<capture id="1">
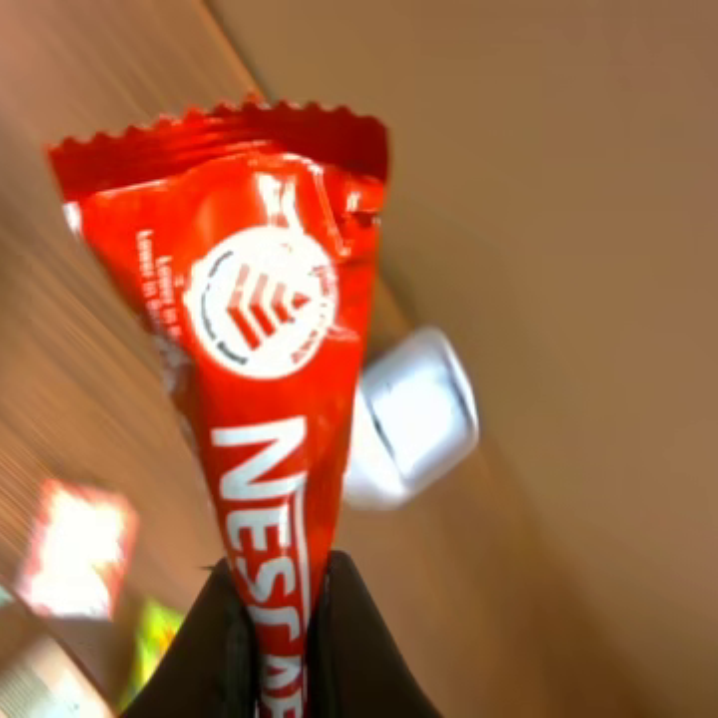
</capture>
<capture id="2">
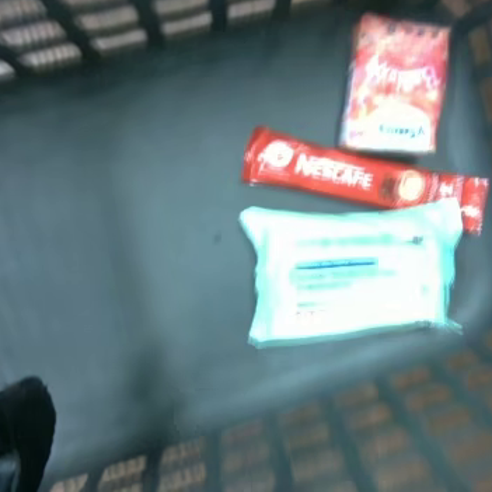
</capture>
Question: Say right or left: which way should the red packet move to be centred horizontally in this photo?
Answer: left

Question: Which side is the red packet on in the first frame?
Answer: left

